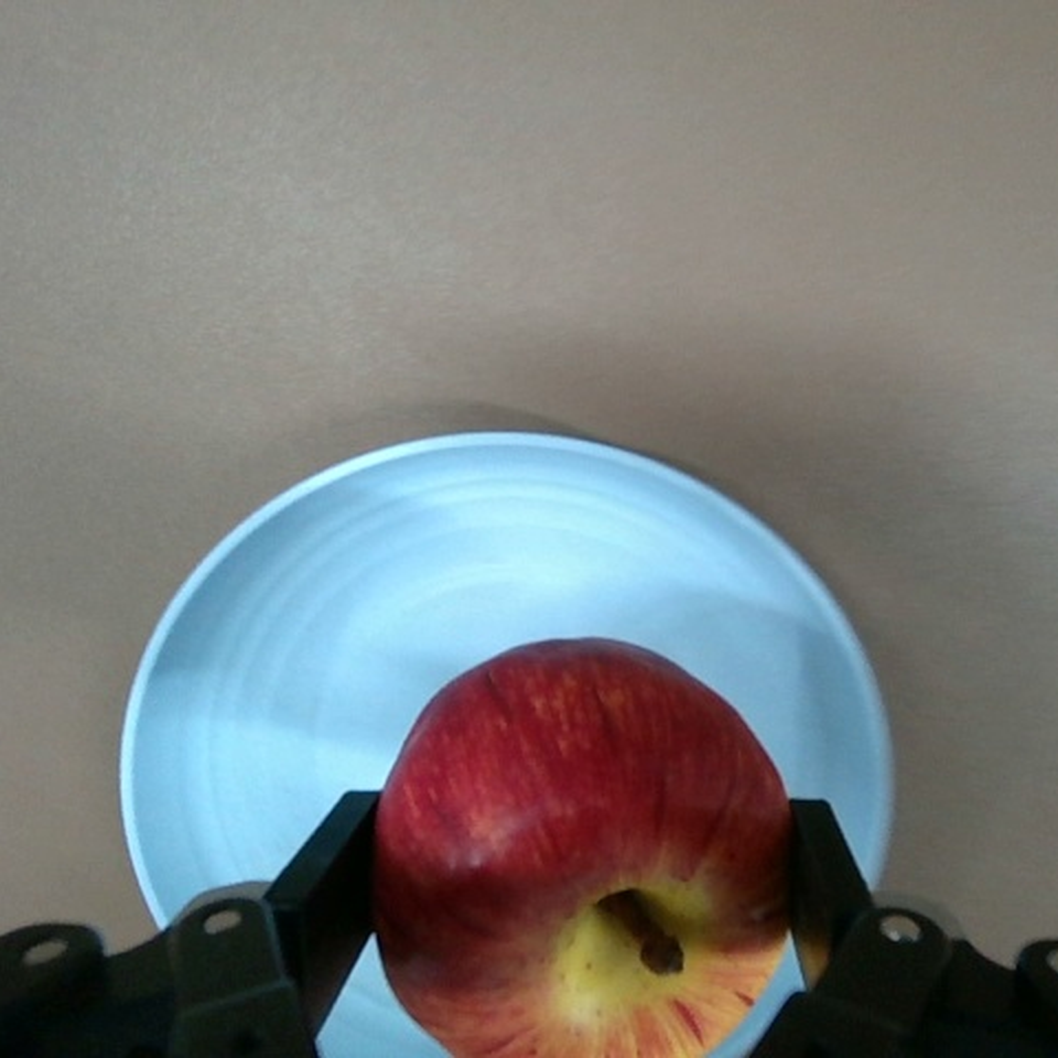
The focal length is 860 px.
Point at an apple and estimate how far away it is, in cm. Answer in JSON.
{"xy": [580, 832], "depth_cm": 11.8}
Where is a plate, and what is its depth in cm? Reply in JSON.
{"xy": [439, 552], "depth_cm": 22.2}
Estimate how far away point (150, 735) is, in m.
0.214
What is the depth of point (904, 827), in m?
0.254
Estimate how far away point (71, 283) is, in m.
0.211
